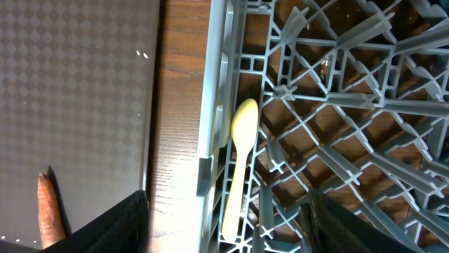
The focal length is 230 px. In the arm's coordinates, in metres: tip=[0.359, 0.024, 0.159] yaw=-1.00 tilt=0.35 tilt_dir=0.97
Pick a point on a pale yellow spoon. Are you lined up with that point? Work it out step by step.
Pale yellow spoon: at (245, 120)
Where the gripper would land: (242, 147)
Offset right in the image ≈ 0.004 m
Offset up in the image ≈ 0.026 m
Image right, in the arm's axes = (cos(yaw), sin(yaw)) = (cos(-1.00), sin(-1.00)) = (0.540, -0.841)
Image up, in the arm's axes = (-sin(yaw), cos(yaw)) = (0.841, 0.540)
Move = offset right · image right + offset up · image up = 0.004 · (0.540, -0.841) + 0.026 · (0.841, 0.540) = (0.024, 0.011) m
Target = tip + move = (0.359, 0.024) + (0.024, 0.011) = (0.383, 0.035) m
Distance to move = √(0.024² + 0.011²) = 0.026 m
Lined up (within 0.02 m)? 0.026 ≥ 0.02, so no
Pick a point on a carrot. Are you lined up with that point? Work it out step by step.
Carrot: at (52, 234)
Where the gripper would land: (242, 147)
Offset right in the image ≈ -0.251 m
Offset up in the image ≈ -0.131 m
Image right, in the arm's axes = (cos(yaw), sin(yaw)) = (cos(-1.00), sin(-1.00)) = (0.540, -0.841)
Image up, in the arm's axes = (-sin(yaw), cos(yaw)) = (0.841, 0.540)
Move = offset right · image right + offset up · image up = -0.251 · (0.540, -0.841) + (-0.131) · (0.841, 0.540) = (-0.246, 0.140) m
Target = tip + move = (0.359, 0.024) + (-0.246, 0.140) = (0.113, 0.164) m
Distance to move = √((-0.246)² + 0.140²) = 0.283 m
Lined up (within 0.02 m)? 0.283 ≥ 0.02, so no
